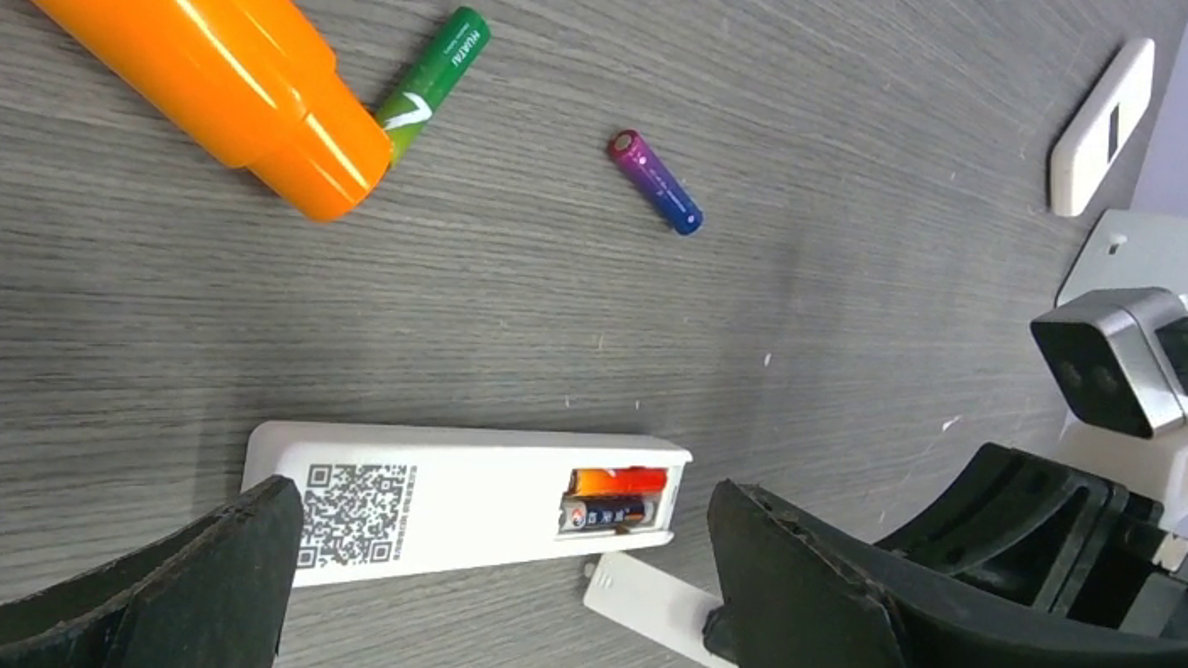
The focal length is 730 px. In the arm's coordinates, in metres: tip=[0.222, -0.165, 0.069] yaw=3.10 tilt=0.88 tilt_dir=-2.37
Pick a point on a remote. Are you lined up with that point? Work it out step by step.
Remote: at (466, 496)
Where the gripper would land if lowered straight down: (415, 444)
Error right in the image ≈ 0.015 m
Error up in the image ≈ -0.017 m
Image right, in the arm's axes = (cos(yaw), sin(yaw)) = (cos(3.10), sin(3.10)) = (-0.999, 0.042)
Image up, in the arm's axes = (-sin(yaw), cos(yaw)) = (-0.042, -0.999)
Move = error right · image right + error up · image up = 0.015 · (-0.999, 0.042) + (-0.017) · (-0.042, -0.999) = (-0.014, 0.018) m
Target = tip + move = (0.222, -0.165) + (-0.014, 0.018) = (0.208, -0.147) m
Length of the move = √((-0.014)² + 0.018²) = 0.023 m
Lined up (within 0.02 m)? 0.023 ≥ 0.02, so no
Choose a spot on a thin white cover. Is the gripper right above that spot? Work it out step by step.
Thin white cover: at (653, 609)
Where the gripper would land if lowered straight down: (415, 444)
Error right in the image ≈ 0.090 m
Error up in the image ≈ -0.079 m
Image right, in the arm's axes = (cos(yaw), sin(yaw)) = (cos(3.10), sin(3.10)) = (-0.999, 0.042)
Image up, in the arm's axes = (-sin(yaw), cos(yaw)) = (-0.042, -0.999)
Move = error right · image right + error up · image up = 0.090 · (-0.999, 0.042) + (-0.079) · (-0.042, -0.999) = (-0.087, 0.083) m
Target = tip + move = (0.222, -0.165) + (-0.087, 0.083) = (0.135, -0.082) m
Length of the move = √((-0.087)² + 0.083²) = 0.120 m
Lined up (within 0.02 m)? 0.120 ≥ 0.02, so no
